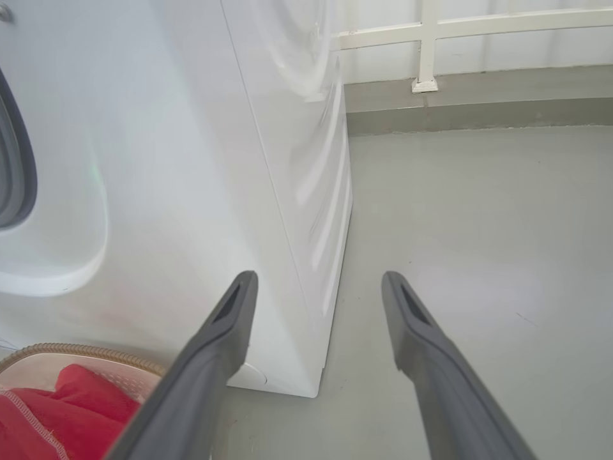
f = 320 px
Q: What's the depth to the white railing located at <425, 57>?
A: About 0.956 m
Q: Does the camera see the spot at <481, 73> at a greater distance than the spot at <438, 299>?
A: Yes
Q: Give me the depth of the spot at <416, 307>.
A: About 0.090 m
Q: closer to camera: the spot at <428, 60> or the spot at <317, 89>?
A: The spot at <317, 89>
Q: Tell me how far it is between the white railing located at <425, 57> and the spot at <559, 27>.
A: About 0.346 m
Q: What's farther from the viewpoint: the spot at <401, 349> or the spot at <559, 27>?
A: The spot at <559, 27>
